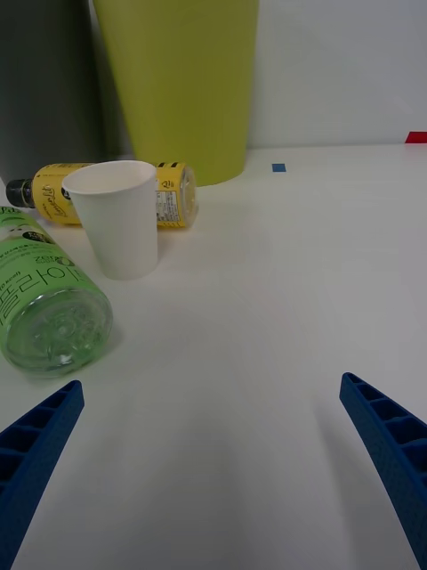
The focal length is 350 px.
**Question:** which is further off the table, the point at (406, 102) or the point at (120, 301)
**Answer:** point at (406, 102)

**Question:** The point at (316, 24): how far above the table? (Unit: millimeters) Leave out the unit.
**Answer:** 169

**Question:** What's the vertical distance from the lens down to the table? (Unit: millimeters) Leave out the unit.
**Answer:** 170

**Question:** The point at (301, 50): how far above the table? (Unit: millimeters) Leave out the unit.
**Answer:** 138

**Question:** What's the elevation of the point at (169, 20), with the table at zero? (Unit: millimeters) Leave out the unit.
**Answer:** 179

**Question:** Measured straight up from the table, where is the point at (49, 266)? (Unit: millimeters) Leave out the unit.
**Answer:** 64

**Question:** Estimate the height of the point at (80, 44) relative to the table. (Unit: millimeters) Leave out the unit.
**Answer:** 164

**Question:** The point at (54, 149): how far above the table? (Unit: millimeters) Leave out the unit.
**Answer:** 54

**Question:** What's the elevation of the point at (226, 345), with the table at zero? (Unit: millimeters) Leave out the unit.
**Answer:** 0

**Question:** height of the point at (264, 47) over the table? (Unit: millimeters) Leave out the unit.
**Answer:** 145

